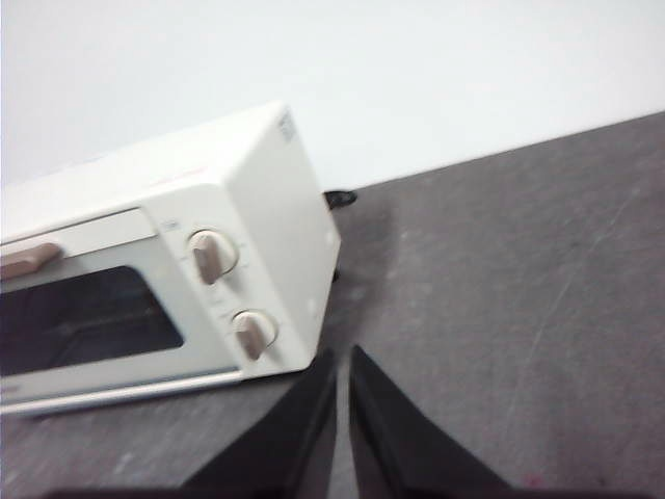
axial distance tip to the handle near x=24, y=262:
0.20 m
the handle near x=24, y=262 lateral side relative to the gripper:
left
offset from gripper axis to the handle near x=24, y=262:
left by 0.22 m, down by 0.05 m
